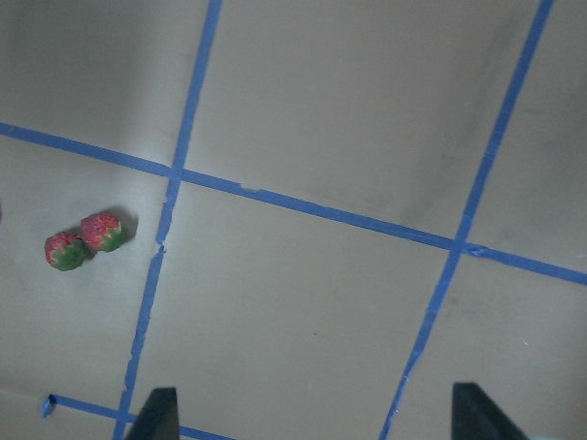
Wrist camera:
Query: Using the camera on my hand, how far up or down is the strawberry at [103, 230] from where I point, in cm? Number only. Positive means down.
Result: -4.0
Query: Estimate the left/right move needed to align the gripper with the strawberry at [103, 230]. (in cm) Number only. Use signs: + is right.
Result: -15.2
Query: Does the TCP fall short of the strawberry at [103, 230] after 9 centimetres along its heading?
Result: Yes
